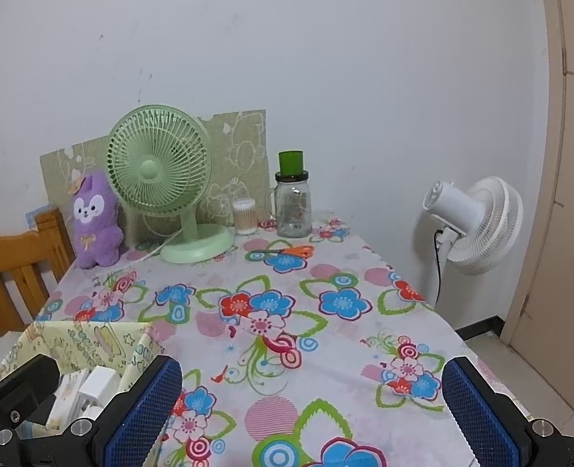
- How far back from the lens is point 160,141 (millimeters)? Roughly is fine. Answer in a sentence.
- The range from the camera to point 160,141 is 510 millimetres.
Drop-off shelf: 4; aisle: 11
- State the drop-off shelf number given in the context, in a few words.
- Shelf 4
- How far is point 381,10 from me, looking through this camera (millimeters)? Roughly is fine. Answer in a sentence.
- The camera sees point 381,10 at a depth of 672 millimetres.
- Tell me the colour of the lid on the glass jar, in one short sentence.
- The lid on the jar is green.
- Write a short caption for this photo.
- Table with flowered cloth and fans
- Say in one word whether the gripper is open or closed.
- Open
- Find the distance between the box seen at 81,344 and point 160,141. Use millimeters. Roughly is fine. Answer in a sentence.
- Between the box seen at 81,344 and point 160,141, the distance is 352 millimetres.
